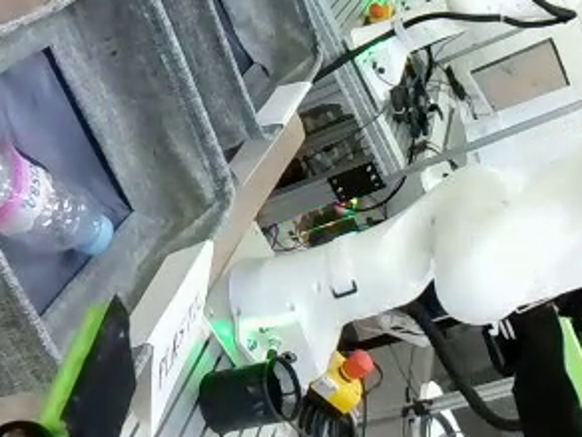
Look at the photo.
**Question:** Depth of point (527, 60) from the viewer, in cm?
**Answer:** 263.3cm, roughly.

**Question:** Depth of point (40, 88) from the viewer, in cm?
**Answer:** 56.1cm, roughly.

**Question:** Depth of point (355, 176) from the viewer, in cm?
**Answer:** 213.2cm, roughly.

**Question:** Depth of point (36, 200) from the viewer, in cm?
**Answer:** 46.6cm, roughly.

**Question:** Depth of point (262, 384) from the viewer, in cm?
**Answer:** 87.3cm, roughly.

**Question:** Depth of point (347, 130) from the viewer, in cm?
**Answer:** 205.7cm, roughly.

